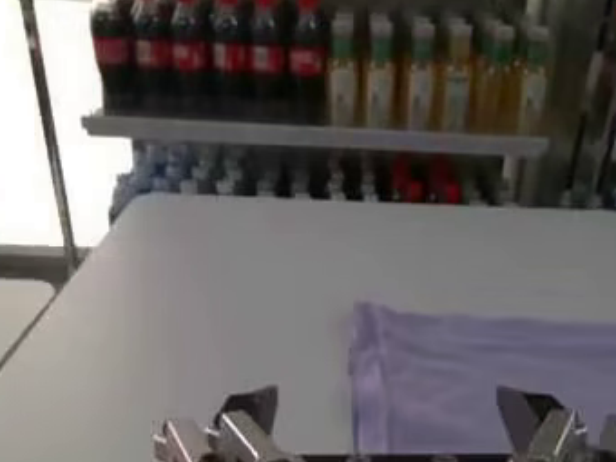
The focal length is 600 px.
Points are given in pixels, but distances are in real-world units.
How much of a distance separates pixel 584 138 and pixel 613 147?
13.4 cm

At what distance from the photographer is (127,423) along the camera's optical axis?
14.12 inches

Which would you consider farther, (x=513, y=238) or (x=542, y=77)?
(x=542, y=77)

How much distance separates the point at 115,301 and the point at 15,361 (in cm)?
8.6

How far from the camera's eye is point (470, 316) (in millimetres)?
463

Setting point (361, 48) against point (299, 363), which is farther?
point (361, 48)

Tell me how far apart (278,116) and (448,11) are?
0.420m

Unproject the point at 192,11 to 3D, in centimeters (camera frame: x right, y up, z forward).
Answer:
(-20.3, 39.1, 110.3)

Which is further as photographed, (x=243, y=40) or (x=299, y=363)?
(x=243, y=40)

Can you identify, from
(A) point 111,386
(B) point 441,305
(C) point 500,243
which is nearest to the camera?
(A) point 111,386

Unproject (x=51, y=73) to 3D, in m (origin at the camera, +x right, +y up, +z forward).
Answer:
(-0.709, 0.436, 1.734)

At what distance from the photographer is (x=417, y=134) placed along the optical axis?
44.61 inches

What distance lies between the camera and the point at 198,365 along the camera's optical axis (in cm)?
40.6

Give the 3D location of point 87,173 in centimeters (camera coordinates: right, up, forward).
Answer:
(-64.5, 16.9, 182.4)

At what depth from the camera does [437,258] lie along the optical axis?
0.546m

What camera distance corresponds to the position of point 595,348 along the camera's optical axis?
426 mm

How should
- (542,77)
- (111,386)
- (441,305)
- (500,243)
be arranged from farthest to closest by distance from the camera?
(542,77) > (500,243) > (441,305) > (111,386)

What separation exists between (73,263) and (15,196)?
34.00 inches

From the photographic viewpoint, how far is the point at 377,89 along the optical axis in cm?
112.5

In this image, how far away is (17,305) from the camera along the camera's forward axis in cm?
46.7

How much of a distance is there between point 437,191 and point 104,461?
989mm

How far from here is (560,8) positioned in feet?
3.552

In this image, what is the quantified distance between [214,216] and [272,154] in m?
0.809
